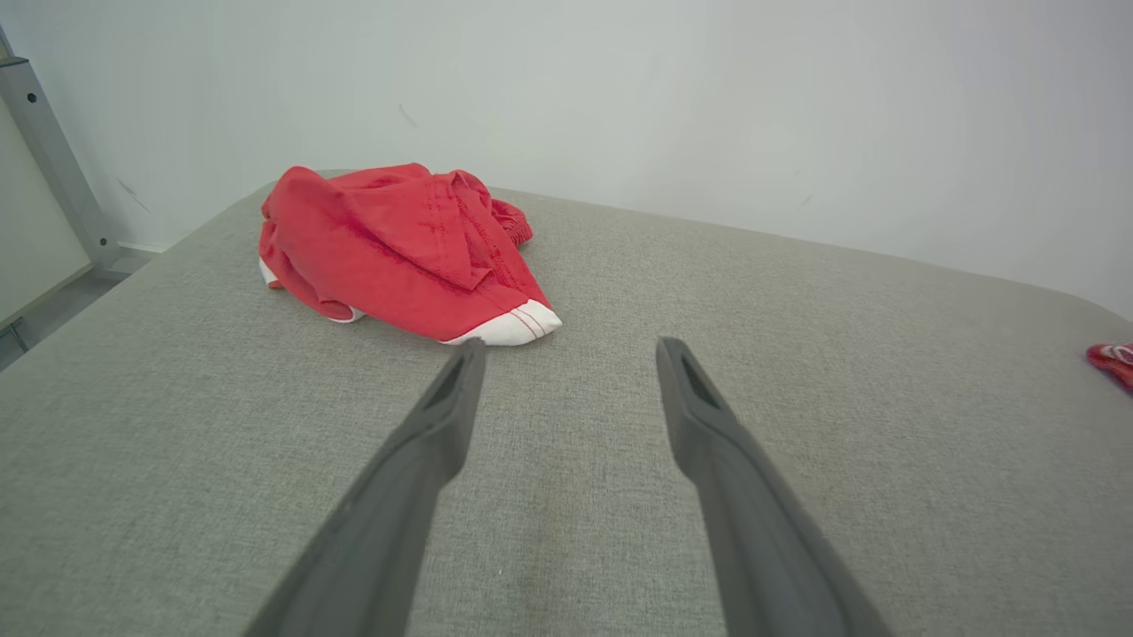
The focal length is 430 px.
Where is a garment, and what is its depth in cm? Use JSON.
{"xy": [391, 240], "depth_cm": 23.3}
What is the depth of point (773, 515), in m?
0.06
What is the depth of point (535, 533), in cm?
17.8
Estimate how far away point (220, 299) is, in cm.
25.9
